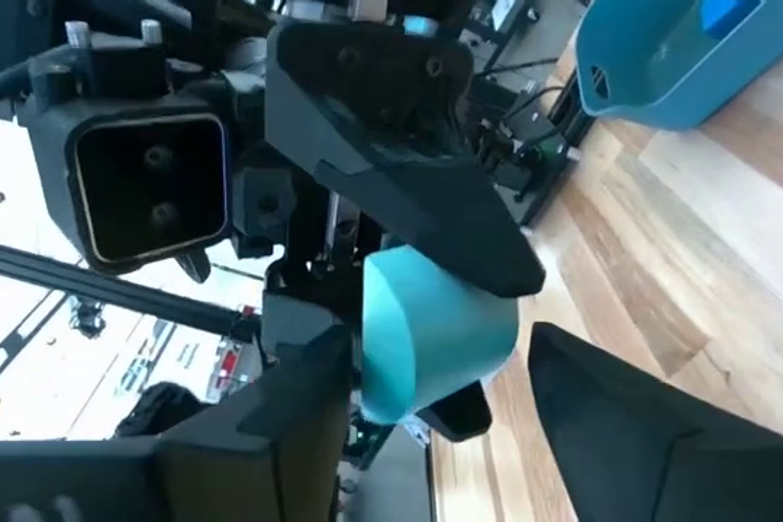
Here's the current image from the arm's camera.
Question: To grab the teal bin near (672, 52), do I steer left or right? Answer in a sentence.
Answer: Compared with the jaws, the teal bin near (672, 52) is off to the right.

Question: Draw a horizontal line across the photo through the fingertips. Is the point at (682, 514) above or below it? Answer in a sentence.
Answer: In the photo, the point at (682, 514) is below the fingertips.

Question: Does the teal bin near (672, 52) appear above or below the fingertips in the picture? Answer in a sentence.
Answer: The teal bin near (672, 52) appears above the fingertips in the picture.

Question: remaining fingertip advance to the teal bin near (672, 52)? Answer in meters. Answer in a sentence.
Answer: Only counting the approach direction, the teal bin near (672, 52) is forward of the fingertip plane by 0.350 meters.

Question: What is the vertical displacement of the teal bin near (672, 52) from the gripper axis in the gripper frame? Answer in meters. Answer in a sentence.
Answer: For the arm to point straight at the teal bin near (672, 52), its up/down shift in the gripper's own frame is 0.087 meters up.

